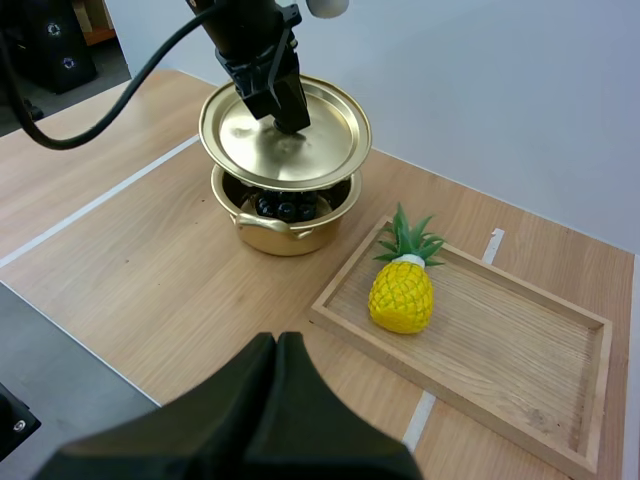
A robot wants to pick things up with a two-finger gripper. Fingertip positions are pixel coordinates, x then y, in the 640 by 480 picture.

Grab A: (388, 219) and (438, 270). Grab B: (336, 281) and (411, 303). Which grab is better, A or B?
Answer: A

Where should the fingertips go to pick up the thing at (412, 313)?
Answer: [[365, 265], [446, 302]]

